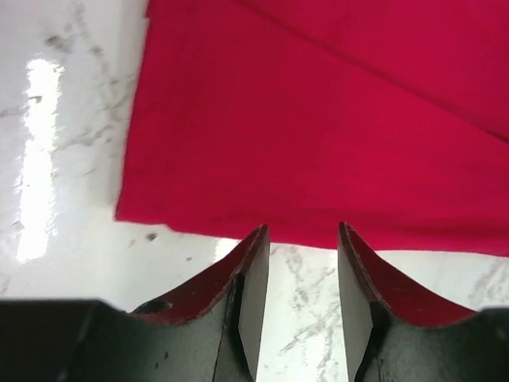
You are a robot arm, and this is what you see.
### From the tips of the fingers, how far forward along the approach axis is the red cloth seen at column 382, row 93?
13.1 cm

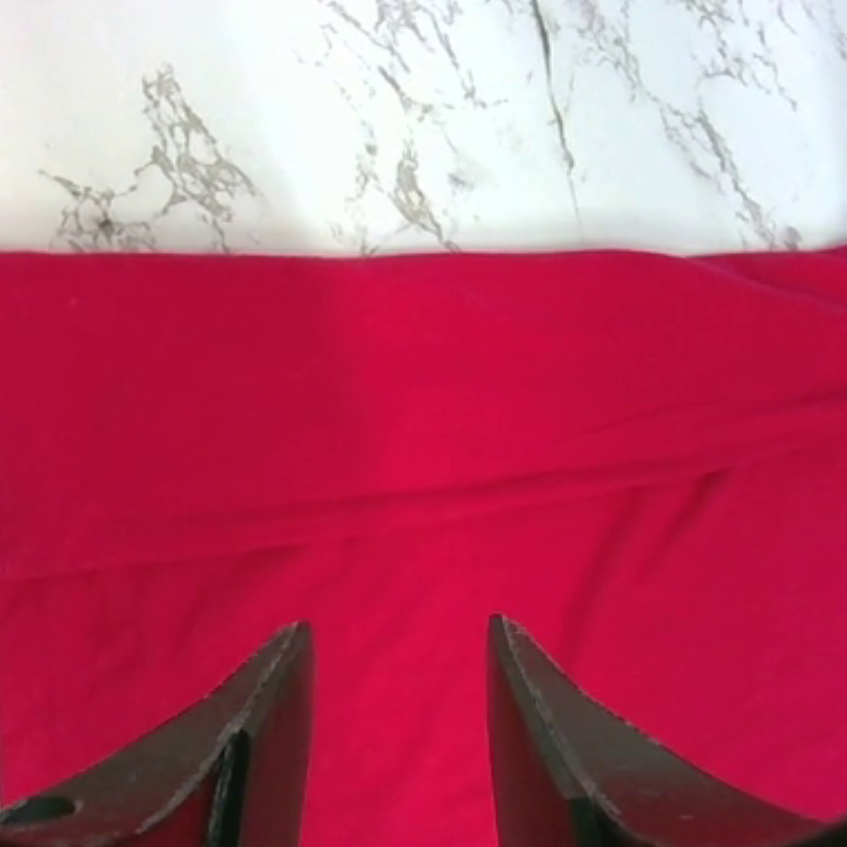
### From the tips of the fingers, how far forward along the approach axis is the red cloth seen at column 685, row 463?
18.0 cm

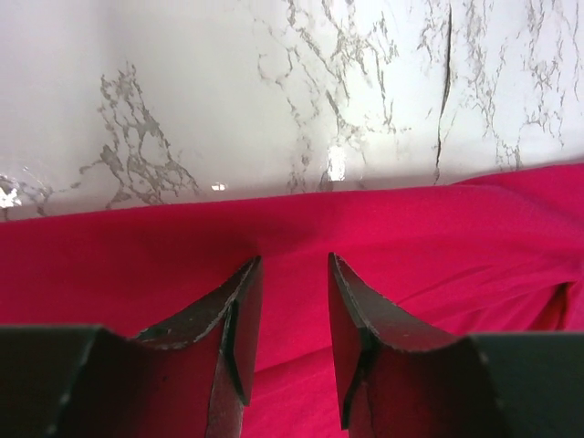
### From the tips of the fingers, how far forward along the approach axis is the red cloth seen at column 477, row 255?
3.8 cm

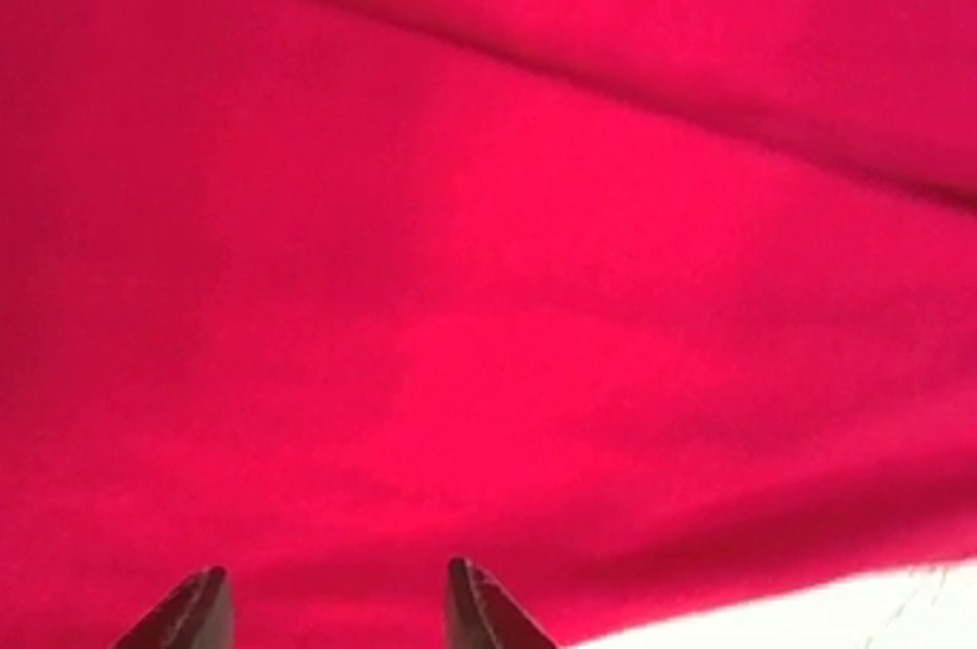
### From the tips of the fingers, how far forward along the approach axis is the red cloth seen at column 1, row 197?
5.1 cm

